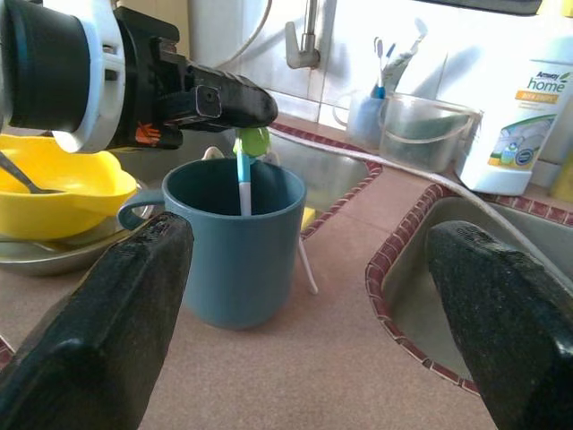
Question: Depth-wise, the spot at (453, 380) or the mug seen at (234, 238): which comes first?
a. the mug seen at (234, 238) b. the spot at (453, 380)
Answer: a.

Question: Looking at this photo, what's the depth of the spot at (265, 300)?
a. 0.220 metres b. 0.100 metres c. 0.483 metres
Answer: a.

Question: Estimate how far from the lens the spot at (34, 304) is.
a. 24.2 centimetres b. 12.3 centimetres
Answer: a.

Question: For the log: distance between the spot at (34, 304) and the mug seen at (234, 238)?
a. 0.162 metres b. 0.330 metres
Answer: a.

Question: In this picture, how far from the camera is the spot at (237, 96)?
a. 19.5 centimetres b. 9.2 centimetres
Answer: a.

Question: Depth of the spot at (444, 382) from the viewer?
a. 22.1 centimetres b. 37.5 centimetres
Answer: a.

